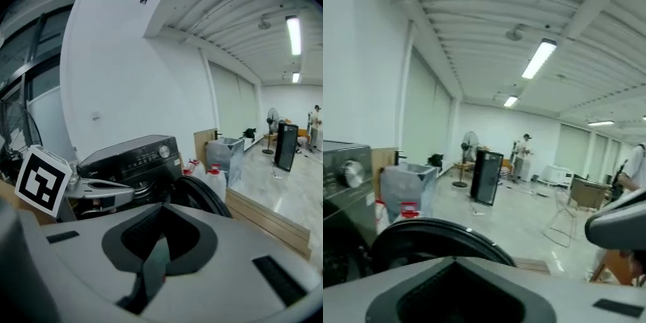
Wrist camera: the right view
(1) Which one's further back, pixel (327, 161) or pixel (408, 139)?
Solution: Pixel (408, 139)
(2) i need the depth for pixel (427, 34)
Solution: 1.98 metres
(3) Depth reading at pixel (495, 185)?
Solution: 3.11 metres
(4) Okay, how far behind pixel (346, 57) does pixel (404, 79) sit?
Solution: 0.94 metres
